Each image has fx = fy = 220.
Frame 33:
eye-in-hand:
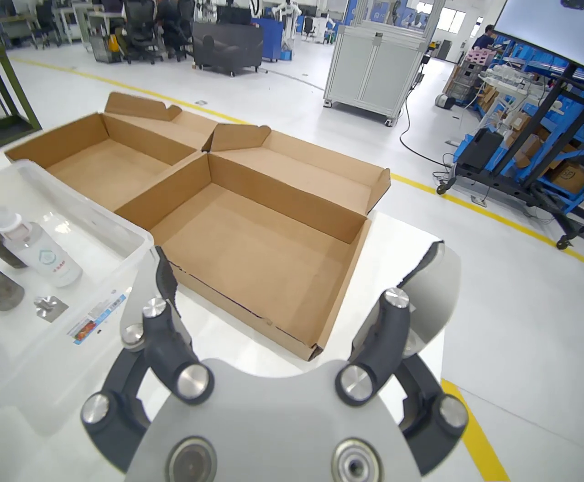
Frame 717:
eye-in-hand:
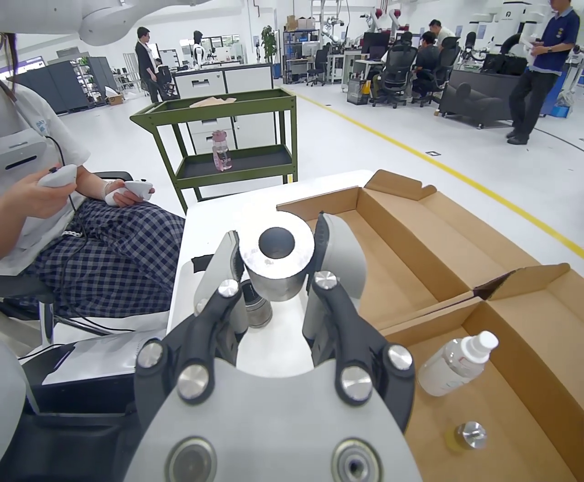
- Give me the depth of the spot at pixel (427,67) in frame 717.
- It's roughly 3.26 m from the lens.
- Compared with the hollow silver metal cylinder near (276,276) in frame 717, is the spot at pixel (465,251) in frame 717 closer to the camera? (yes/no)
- No
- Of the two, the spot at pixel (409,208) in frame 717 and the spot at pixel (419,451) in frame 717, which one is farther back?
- The spot at pixel (409,208) in frame 717, it's more distant.
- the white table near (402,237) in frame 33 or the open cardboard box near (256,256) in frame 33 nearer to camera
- the open cardboard box
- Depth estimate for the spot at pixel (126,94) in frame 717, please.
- About 4.77 m from the camera.
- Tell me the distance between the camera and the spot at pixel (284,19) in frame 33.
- Roughly 3.75 m.
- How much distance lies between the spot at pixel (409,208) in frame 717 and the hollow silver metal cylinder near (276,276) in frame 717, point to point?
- Around 0.49 m.
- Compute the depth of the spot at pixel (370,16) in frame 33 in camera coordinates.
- Estimated at 1.90 m.
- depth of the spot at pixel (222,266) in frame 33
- Approximately 0.33 m.
